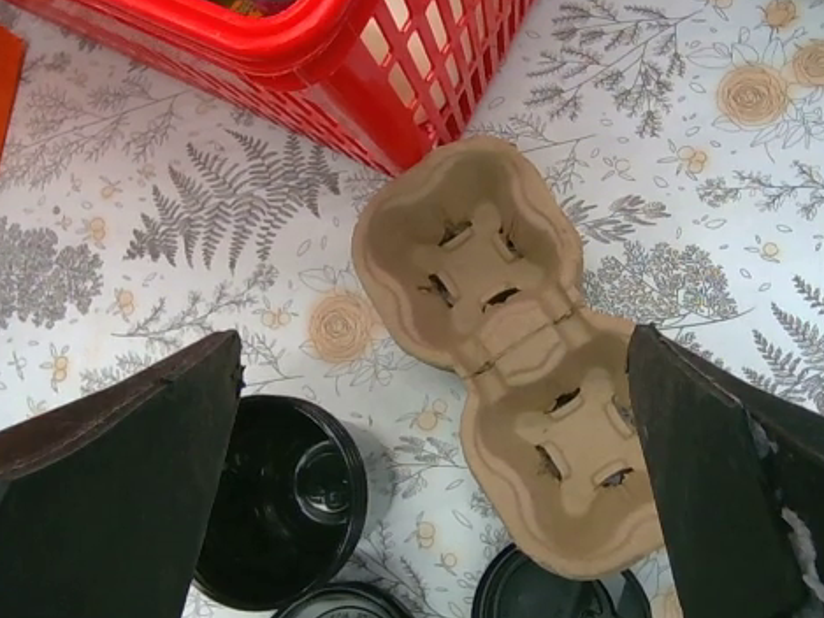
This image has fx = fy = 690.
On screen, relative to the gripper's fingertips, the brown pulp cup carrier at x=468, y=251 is higher.
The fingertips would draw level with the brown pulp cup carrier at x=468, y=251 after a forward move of 16.9 cm.
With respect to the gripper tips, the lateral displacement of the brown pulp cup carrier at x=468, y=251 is 1.6 cm to the right.
